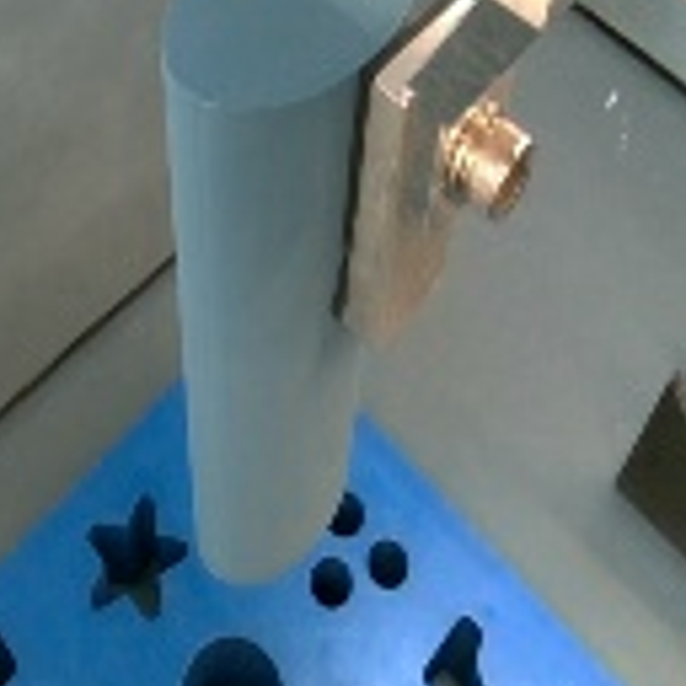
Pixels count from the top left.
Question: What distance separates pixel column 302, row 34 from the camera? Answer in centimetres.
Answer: Around 12.2 cm

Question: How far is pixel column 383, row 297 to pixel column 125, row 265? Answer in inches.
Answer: Around 14.8 in

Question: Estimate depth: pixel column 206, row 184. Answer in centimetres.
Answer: Around 12.1 cm

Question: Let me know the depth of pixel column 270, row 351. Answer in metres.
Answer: Around 0.141 m

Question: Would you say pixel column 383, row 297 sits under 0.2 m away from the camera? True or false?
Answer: True

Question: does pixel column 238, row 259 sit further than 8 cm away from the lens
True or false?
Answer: True

